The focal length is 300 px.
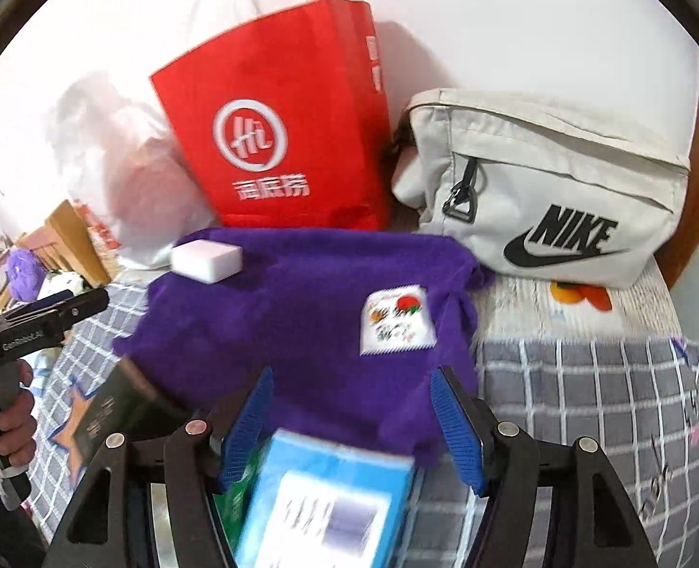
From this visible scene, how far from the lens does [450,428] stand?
85mm

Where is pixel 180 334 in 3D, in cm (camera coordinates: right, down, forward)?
(-18.9, 5.5, 28.7)

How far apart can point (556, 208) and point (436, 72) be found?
205mm

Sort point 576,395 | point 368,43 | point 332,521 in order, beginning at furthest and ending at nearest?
point 368,43, point 576,395, point 332,521

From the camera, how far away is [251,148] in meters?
0.272

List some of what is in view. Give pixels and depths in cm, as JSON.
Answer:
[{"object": "white Nike bag", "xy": [547, 198], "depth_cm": 20.6}, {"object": "blue box", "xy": [327, 509], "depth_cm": 12.8}]

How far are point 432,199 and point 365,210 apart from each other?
71 millimetres

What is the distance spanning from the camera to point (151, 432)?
7.73 inches

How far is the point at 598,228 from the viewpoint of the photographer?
0.647 feet

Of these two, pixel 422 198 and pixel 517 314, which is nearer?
pixel 517 314

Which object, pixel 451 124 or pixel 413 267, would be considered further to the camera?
pixel 413 267

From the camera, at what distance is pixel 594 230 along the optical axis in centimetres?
20.0

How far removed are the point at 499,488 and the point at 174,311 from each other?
35.1 centimetres

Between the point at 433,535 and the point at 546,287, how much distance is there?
0.260 m

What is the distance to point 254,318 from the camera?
300 millimetres

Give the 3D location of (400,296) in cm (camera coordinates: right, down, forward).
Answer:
(4.8, 1.2, 27.2)

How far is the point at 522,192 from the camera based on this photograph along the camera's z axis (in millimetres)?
215

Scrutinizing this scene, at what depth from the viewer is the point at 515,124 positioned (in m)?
0.193
